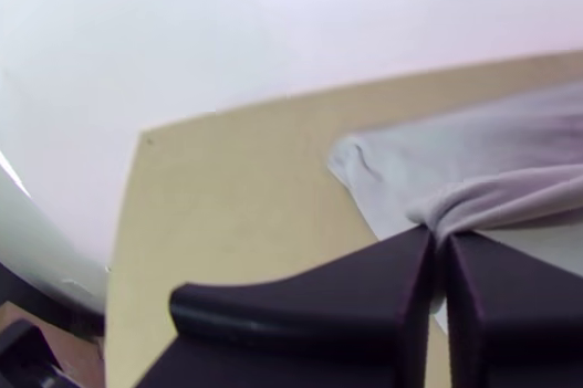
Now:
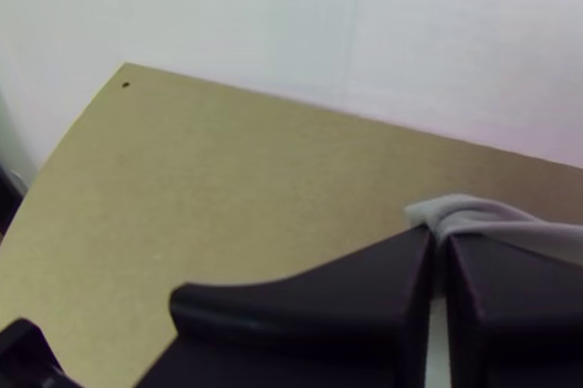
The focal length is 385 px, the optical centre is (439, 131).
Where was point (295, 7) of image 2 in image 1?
[227, 56]
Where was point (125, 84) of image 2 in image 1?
[150, 142]
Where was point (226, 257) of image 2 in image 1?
[240, 187]
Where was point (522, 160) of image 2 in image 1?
[379, 82]
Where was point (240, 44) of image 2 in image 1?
[207, 88]
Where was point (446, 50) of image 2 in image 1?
[308, 43]
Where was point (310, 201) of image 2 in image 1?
[271, 146]
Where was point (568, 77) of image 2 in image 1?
[380, 26]
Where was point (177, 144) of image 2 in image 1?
[195, 152]
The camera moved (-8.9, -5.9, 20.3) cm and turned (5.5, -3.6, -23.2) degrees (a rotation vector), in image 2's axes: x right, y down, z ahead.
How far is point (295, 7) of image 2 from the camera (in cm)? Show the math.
Same point in image 1: (227, 56)
Lens distortion: too large to triangulate
Estimated depth ≈ 23.1 cm
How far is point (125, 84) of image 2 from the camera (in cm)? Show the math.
Same point in image 1: (150, 142)
Lens distortion: too large to triangulate
Estimated depth ≈ 23.7 cm
